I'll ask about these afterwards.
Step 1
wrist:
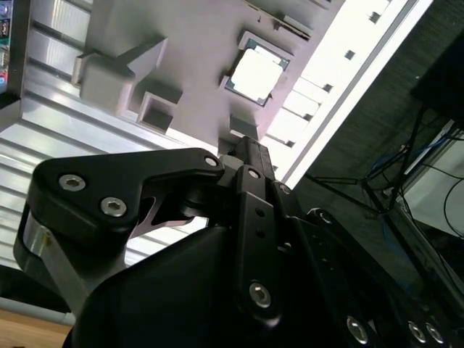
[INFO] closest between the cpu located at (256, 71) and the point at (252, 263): The point at (252, 263)
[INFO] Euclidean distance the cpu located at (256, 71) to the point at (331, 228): 21.7 cm
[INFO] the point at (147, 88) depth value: 31.9 cm
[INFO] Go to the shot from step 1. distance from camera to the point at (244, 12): 27.8 cm
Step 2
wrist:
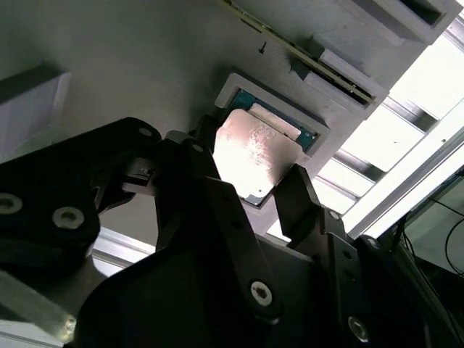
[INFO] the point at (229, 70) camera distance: 13.9 cm
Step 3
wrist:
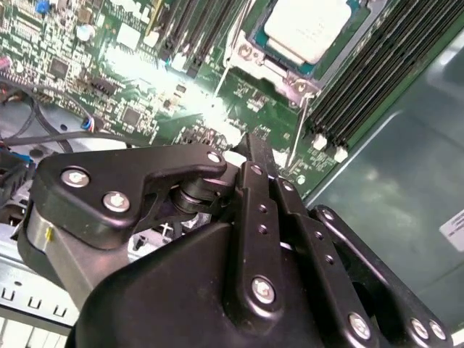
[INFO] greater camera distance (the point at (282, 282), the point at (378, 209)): The point at (378, 209)
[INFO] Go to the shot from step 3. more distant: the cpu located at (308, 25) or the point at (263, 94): The point at (263, 94)
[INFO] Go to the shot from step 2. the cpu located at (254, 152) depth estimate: 14.5 cm
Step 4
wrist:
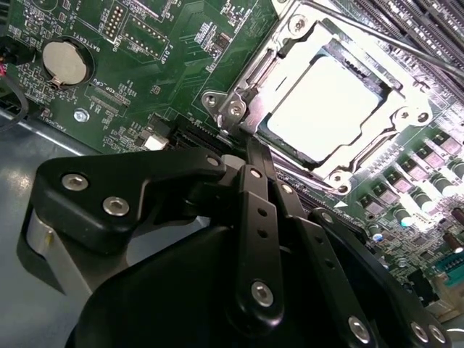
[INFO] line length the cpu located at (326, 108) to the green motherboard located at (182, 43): 7.5 cm
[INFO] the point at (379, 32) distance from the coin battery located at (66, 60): 14.3 cm
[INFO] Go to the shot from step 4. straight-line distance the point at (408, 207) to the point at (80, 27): 20.8 cm
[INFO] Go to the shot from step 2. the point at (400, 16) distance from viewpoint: 10.5 cm
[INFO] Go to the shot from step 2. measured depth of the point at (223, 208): 8.5 cm
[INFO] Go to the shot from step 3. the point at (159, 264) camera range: 6.6 cm
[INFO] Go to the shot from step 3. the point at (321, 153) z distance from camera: 23.7 cm
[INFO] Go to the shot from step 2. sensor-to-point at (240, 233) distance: 7.9 cm
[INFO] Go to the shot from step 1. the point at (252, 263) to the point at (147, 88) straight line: 28.8 cm
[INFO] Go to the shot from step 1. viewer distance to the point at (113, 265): 7.4 cm
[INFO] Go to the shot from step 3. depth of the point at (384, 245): 16.7 cm
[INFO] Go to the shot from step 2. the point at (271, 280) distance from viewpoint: 7.0 cm
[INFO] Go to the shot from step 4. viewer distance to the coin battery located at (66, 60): 13.3 cm
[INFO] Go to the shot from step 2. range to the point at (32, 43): 13.2 cm
